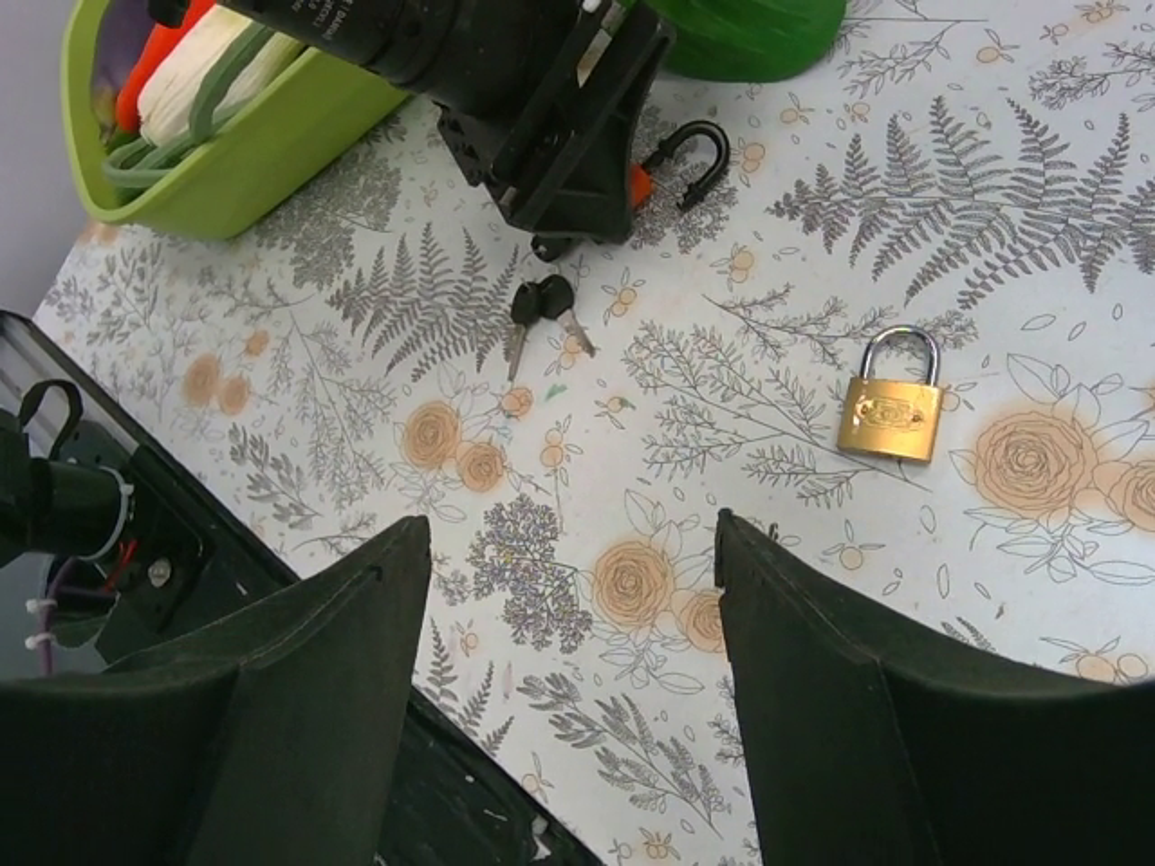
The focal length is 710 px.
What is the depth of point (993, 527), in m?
0.27
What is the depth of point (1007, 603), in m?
0.27
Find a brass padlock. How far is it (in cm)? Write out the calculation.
Location: (888, 415)
Opposite edges: (850, 382), (940, 399)
Size in the image = √((940 − 850)² + (399 − 382)²) = 92 px
True size ≈ 3.5 cm
Distance = focal length × true size ÷ size in the image = 710 × 3.5 ÷ 92 = 27.0 cm
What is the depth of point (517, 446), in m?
0.38
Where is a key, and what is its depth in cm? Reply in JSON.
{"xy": [554, 289], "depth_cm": 38.3}
